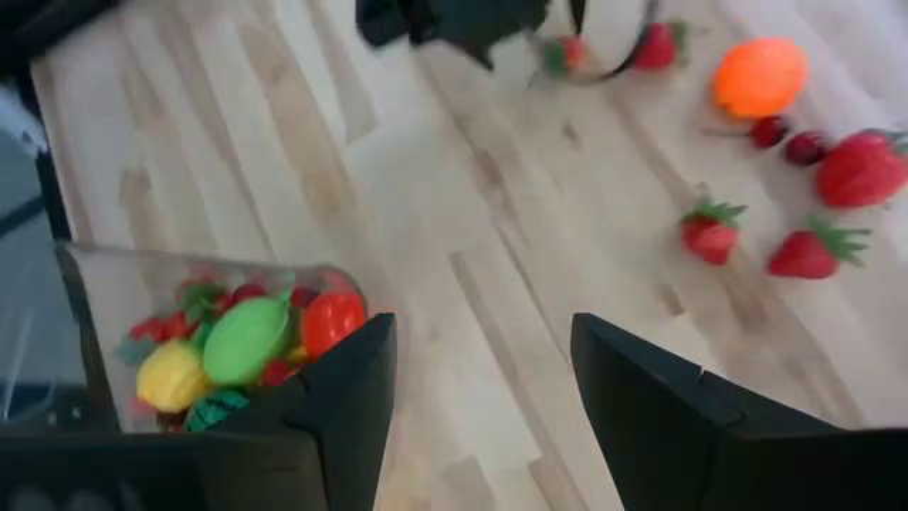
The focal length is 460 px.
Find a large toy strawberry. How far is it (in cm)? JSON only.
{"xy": [861, 176], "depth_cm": 27.5}
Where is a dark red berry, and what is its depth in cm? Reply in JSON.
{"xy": [809, 144], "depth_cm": 30.1}
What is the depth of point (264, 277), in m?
0.388
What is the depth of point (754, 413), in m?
0.061
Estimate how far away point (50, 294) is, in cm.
43.3
